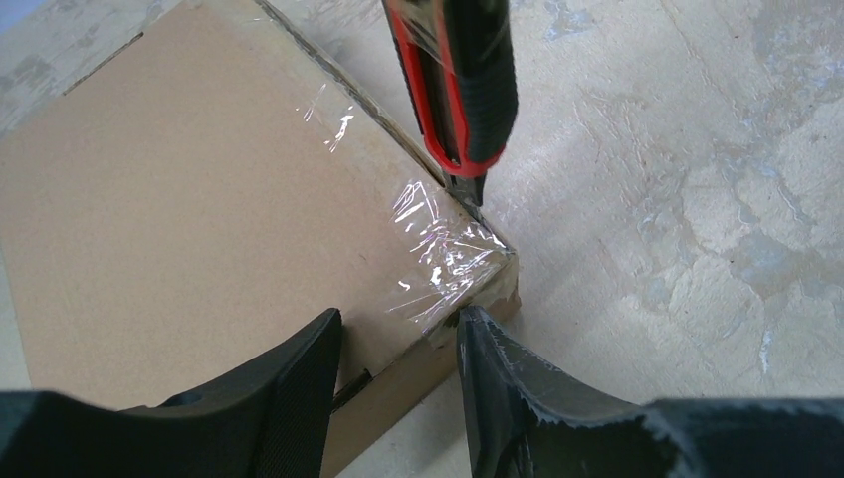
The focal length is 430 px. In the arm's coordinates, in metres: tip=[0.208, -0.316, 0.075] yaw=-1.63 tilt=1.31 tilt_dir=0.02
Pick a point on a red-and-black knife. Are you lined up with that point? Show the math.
Red-and-black knife: pixel (463, 90)
Going straight down, the gripper lands at: (405, 312)
Offset right in the image ~ 0.034 m
Offset up in the image ~ 0.027 m
Image right, in the arm's axes = (cos(yaw), sin(yaw)) = (cos(-1.63), sin(-1.63)) = (-0.059, -0.998)
Image up, in the arm's axes = (-sin(yaw), cos(yaw)) = (0.998, -0.059)
Move = offset right * image right + offset up * image up = 0.034 * (-0.059, -0.998) + 0.027 * (0.998, -0.059) = (0.025, -0.036) m
Target = tip + move = (0.208, -0.316) + (0.025, -0.036) = (0.233, -0.352) m
Distance to move = sqrt(0.025**2 + (-0.036)**2) = 0.044 m
Lined up (within 0.02 m)? 0.044 >= 0.02, so no
